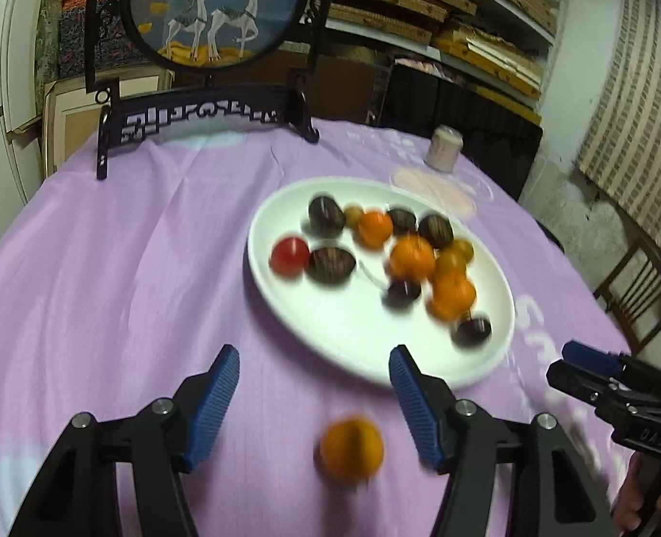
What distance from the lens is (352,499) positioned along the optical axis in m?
0.13

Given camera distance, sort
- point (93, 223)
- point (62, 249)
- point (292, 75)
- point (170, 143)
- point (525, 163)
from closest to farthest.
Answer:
1. point (62, 249)
2. point (93, 223)
3. point (170, 143)
4. point (292, 75)
5. point (525, 163)

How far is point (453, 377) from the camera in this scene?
0.591 feet

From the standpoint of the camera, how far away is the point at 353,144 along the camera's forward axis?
55.0cm

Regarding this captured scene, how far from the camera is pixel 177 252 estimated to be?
239mm

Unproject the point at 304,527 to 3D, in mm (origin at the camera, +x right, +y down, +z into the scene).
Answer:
(-12, 142, 115)

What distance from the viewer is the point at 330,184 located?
326 mm

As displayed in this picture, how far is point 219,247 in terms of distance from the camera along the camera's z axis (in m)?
0.26

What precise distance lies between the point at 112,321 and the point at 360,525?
21.8 centimetres

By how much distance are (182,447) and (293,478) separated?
4.34 inches

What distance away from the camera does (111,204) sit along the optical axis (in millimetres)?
272

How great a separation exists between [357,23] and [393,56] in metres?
0.26

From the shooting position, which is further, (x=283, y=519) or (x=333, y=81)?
(x=333, y=81)

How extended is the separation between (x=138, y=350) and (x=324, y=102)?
1.18 m

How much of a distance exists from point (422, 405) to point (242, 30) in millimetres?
526

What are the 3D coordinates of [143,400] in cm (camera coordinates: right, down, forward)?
(-11.4, 8.1, 14.1)

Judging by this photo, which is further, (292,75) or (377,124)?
(377,124)

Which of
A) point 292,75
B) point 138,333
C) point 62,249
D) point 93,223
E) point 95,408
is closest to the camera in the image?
point 95,408

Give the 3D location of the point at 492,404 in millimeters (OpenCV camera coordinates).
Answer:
(137, 112, 201)

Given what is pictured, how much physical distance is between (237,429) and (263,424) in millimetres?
17

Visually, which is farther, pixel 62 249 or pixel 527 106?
pixel 527 106

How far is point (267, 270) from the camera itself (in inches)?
8.65

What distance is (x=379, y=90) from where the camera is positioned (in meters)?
1.07
